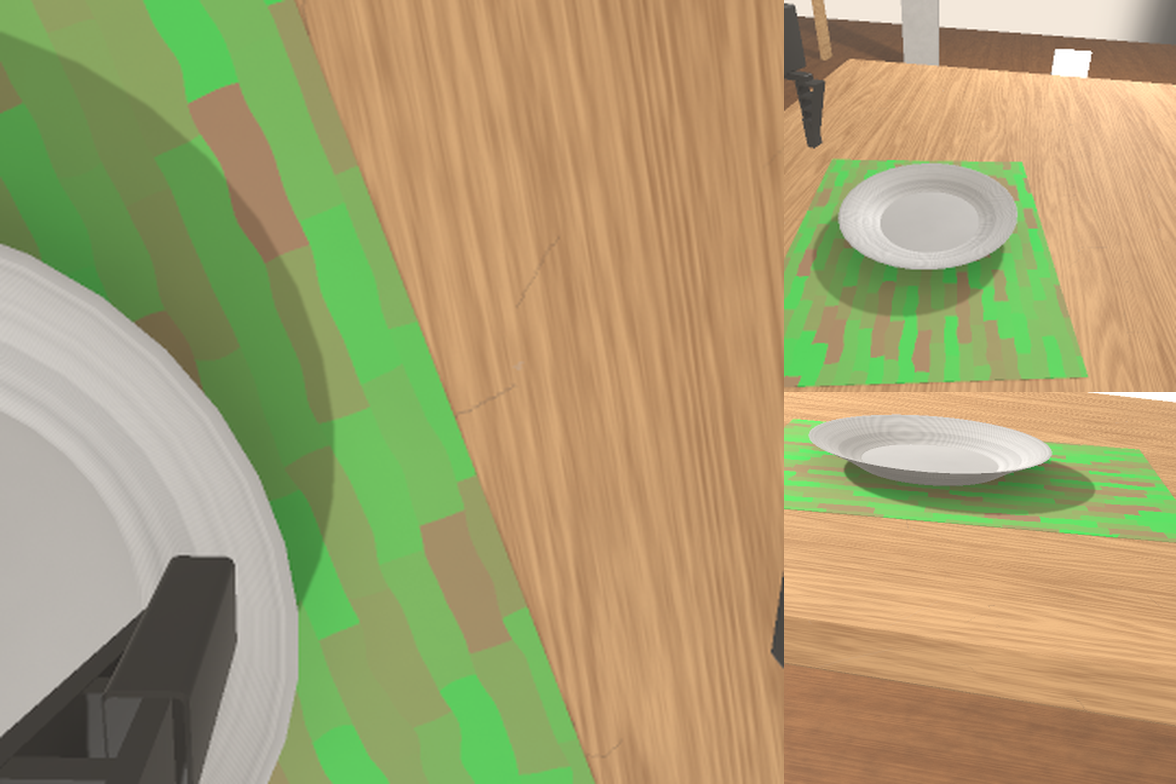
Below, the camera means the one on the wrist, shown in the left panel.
Find the distance between the point at (543, 351) and the camera.
(A) 22.7 centimeters
(B) 10.7 centimeters
A
Give me the range from the camera to the point at (645, 647).
(A) 49.6 centimeters
(B) 24.8 centimeters
B
the depth at the point at (355, 486)?
(A) 12.5 centimeters
(B) 44.1 centimeters
(C) 23.5 centimeters
(D) 6.6 centimeters
C
Let me know the depth of the point at (435, 227).
(A) 21.9 centimeters
(B) 96.3 centimeters
(C) 45.9 centimeters
A
